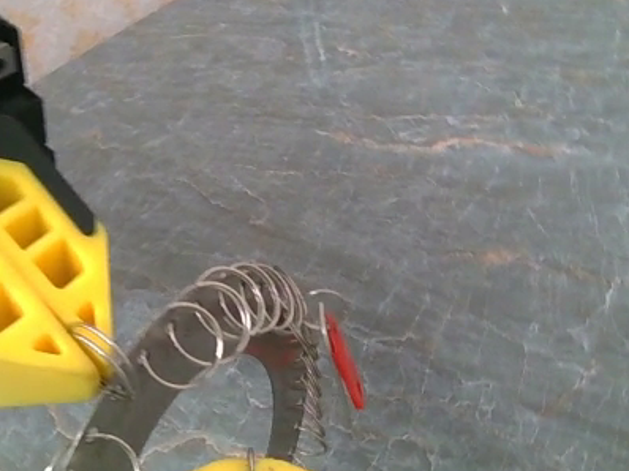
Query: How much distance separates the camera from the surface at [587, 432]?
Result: 28.6 centimeters
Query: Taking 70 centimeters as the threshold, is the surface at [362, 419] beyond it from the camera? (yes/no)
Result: no
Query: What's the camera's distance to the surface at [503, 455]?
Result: 28.5 centimeters
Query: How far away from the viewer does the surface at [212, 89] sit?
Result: 57.1 centimeters
